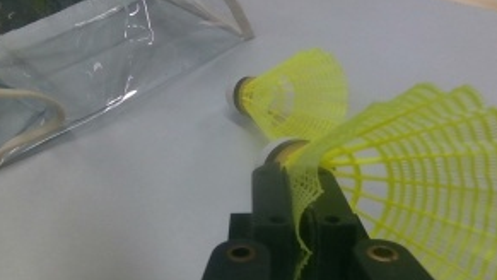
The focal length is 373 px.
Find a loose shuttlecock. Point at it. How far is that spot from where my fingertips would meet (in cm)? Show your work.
Where the fingertips would meet: pixel (285, 191), depth ≈ 11.2 cm
Loose shuttlecock: pixel (296, 96), depth ≈ 24.5 cm
Forward = object depth - fingertip depth = 24.5 - 11.2 = 13.3 cm
Right of the fingertips ≈ 1.8 cm
Down from the fingertips ≈ -5.5 cm
Straight-line distance = √(forward² + right² + down²) = √(13.3² + 1.8² + (-5.5)²) = 14.5 cm
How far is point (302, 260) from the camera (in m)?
0.082
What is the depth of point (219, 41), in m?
0.347
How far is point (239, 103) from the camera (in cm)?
25.2
